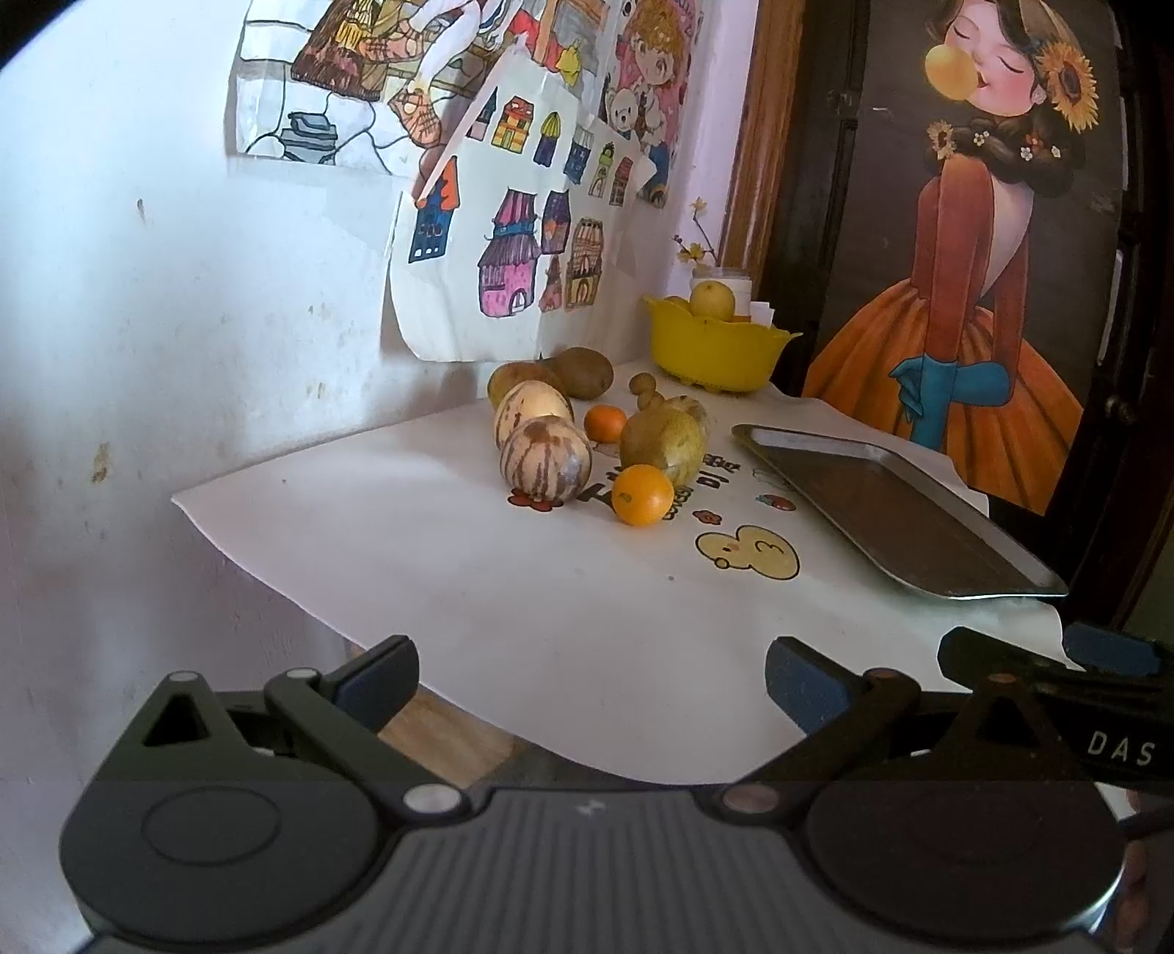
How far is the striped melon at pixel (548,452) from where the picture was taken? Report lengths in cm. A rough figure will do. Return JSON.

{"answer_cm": 29}

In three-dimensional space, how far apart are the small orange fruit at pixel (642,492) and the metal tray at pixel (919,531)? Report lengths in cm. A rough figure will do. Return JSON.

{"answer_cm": 25}

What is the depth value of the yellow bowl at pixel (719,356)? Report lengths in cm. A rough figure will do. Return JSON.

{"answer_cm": 64}

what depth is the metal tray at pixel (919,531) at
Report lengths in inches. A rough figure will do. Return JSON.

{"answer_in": 15}

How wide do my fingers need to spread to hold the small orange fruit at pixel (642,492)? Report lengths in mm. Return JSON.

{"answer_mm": 34}

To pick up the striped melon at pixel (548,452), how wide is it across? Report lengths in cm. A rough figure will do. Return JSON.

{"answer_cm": 5}

